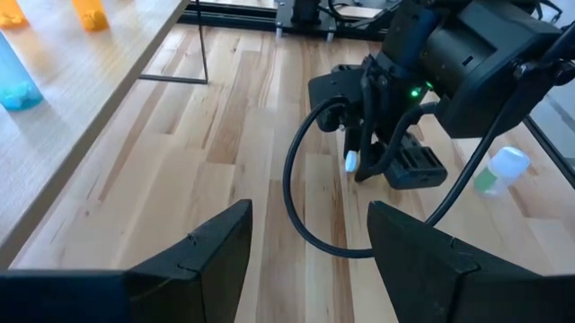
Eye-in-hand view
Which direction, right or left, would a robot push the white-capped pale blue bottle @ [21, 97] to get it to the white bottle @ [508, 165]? right
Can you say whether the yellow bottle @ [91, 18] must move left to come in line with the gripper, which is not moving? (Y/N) N
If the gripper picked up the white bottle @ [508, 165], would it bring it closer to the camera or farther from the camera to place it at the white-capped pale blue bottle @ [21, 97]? closer
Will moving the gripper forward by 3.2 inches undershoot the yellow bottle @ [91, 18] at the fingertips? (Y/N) Y
